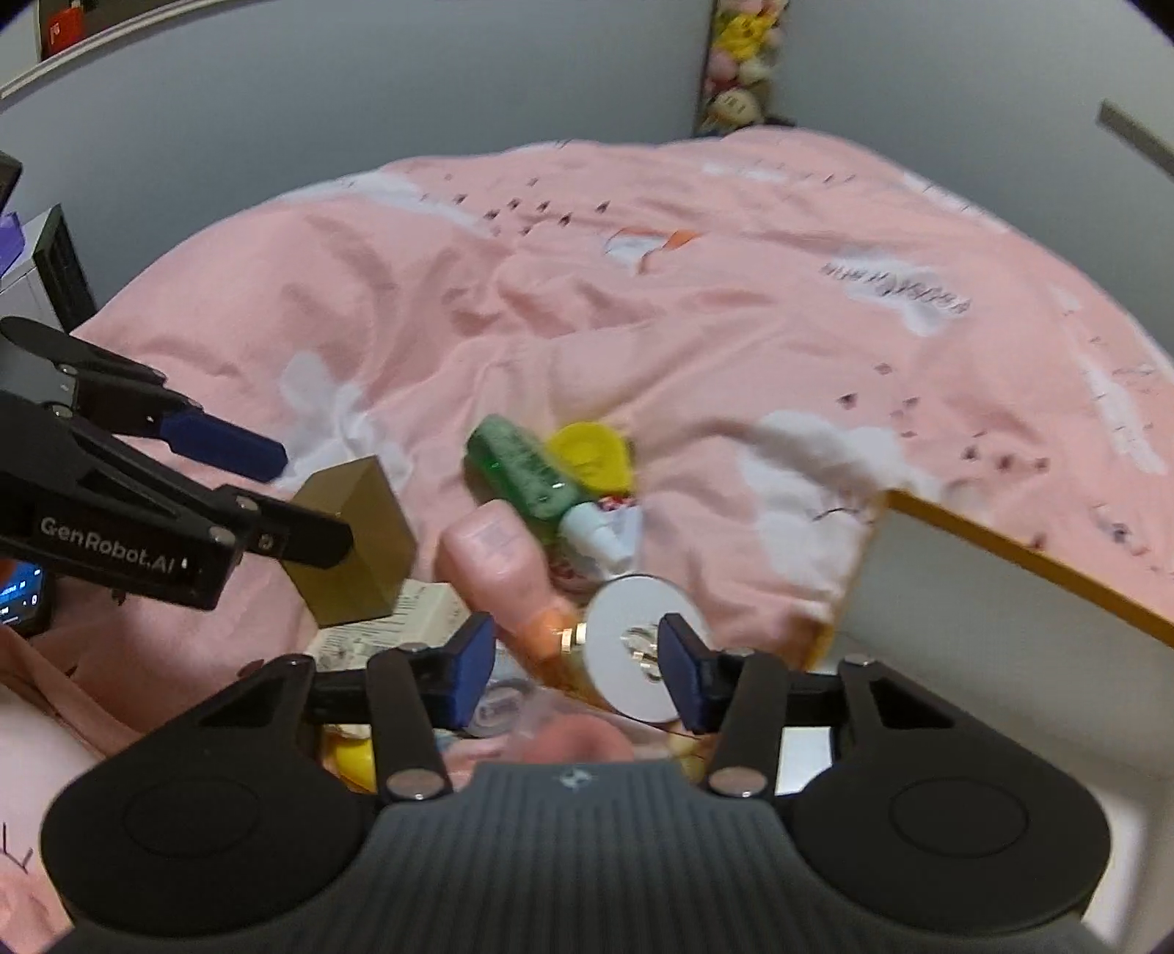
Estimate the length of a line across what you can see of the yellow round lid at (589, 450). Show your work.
True size ≈ 6.1 cm
Edges: (563, 427), (635, 490)
Size in pixels = sqrt((635 - 563)^2 + (490 - 427)^2) = 96 px
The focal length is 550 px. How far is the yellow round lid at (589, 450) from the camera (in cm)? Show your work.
Distance = focal length * true size / size in pixels = 550 * 6.1 / 96 = 34.9 cm
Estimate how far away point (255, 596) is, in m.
0.229
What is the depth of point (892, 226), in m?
0.527
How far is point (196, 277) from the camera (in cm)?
25.5
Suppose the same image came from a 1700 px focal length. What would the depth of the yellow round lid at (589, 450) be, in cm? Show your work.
Distance = focal length * true size / size in pixels = 1700 * 6.1 / 96 = 108.0 cm
